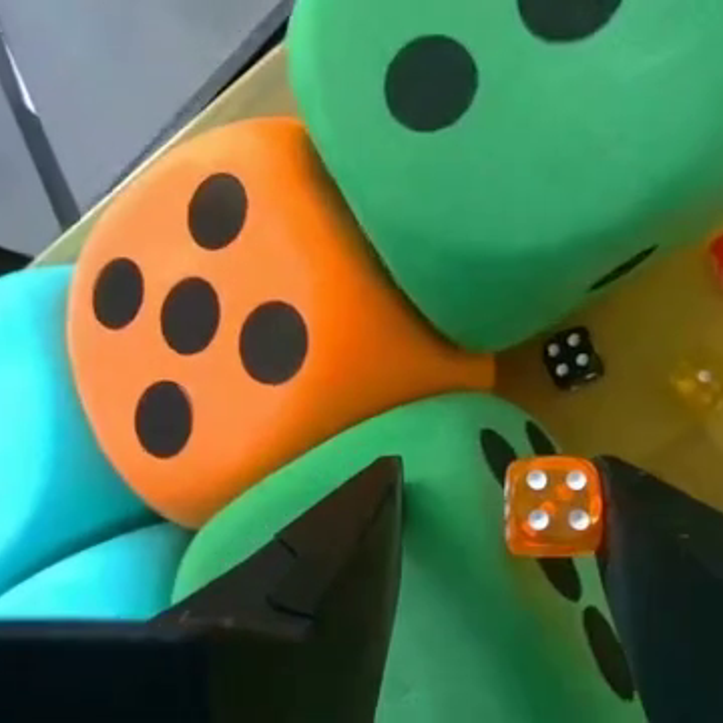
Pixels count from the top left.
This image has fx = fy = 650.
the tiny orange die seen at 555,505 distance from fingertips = 1.5cm
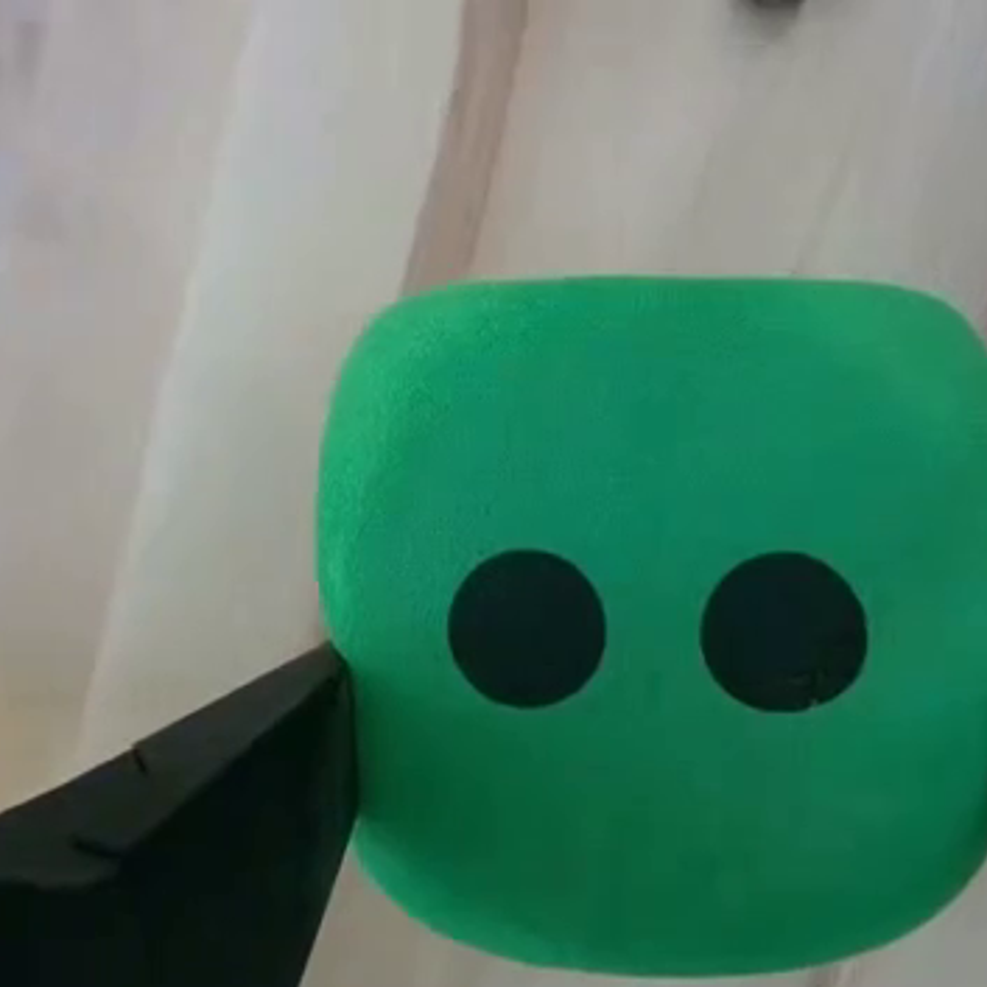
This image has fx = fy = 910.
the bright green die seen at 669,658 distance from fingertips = 1.6cm
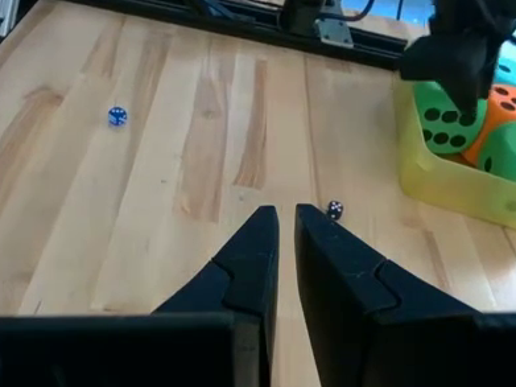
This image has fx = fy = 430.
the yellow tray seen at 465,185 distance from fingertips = 40.3cm
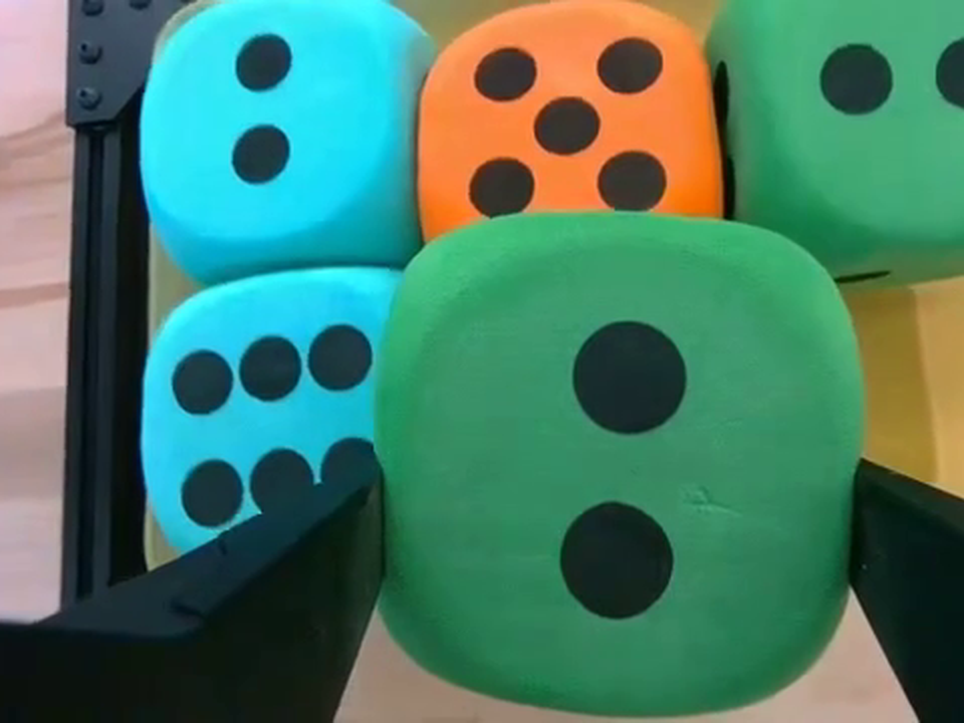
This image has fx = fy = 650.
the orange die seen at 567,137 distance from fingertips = 9.1cm
